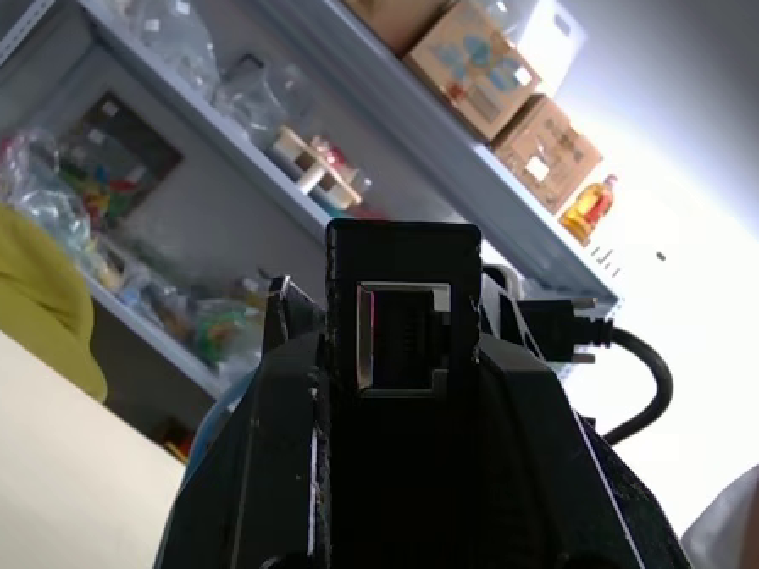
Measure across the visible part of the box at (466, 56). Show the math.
Actual span ≈ 25.4 cm
Edges: (435, 26), (518, 108)
Span in pixels = √((518 - 435)² + (108 - 26)²) = 117 px
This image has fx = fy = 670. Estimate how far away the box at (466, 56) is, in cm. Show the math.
Distance from the camera = focal length · actual span / span in pixels = 670 · 25.4 / 117 = 145.5 cm
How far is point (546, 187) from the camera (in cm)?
153.4
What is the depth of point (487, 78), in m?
1.445
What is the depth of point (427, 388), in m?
0.088
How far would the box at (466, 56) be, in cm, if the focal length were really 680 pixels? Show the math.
Distance from the camera = focal length · actual span / span in pixels = 680 · 25.4 / 117 = 147.6 cm
